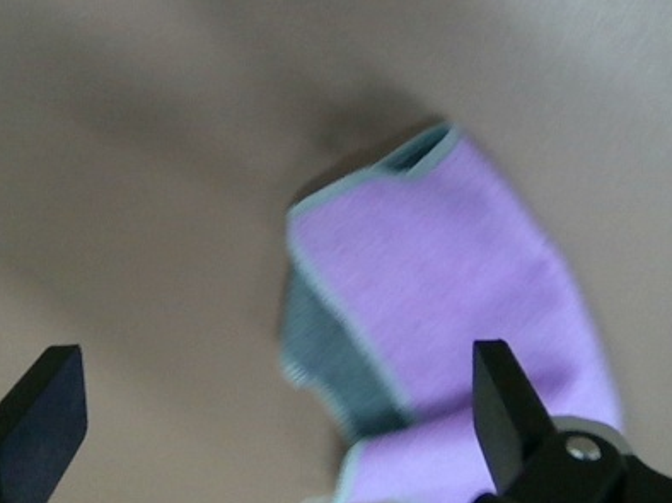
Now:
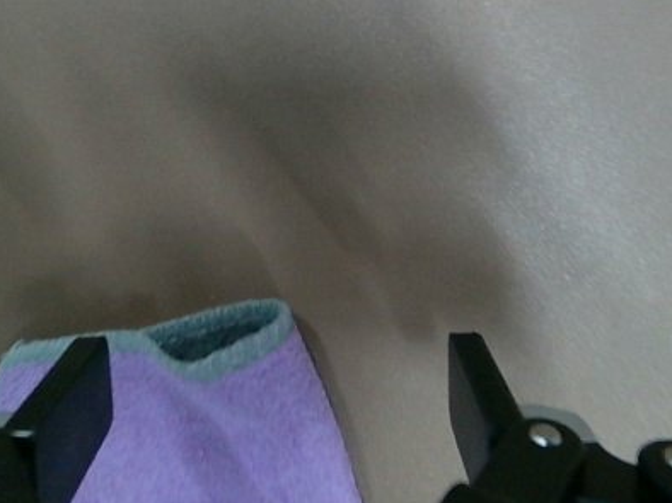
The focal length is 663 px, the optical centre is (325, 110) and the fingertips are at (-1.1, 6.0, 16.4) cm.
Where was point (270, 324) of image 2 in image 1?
[446, 135]
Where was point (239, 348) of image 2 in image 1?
[433, 154]
